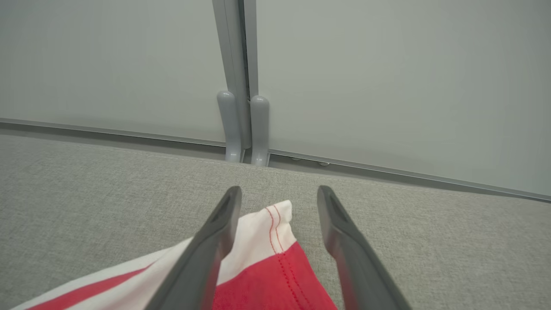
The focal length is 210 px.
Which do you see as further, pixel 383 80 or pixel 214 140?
pixel 214 140

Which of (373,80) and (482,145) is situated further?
(482,145)

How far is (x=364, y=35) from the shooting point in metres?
0.313

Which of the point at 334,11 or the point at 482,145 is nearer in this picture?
the point at 334,11

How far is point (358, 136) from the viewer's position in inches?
18.94

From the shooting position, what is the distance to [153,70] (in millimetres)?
419

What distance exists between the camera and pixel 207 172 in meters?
0.197

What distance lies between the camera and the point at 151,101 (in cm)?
48.8

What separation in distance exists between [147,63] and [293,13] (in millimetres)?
294

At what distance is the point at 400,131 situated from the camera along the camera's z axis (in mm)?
449

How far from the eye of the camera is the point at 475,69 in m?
0.323

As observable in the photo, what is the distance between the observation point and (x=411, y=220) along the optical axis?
0.172 m

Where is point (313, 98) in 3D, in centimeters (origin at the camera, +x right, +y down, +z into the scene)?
(7.3, -14.5, 41.9)

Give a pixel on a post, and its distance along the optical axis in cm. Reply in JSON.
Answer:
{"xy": [243, 125], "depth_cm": 49.8}

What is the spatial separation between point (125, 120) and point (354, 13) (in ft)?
1.905

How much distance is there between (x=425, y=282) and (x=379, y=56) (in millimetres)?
330

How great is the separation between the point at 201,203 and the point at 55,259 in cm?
9.5

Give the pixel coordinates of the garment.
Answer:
(267, 275)

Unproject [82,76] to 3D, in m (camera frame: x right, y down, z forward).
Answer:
(-0.427, -0.211, 0.453)
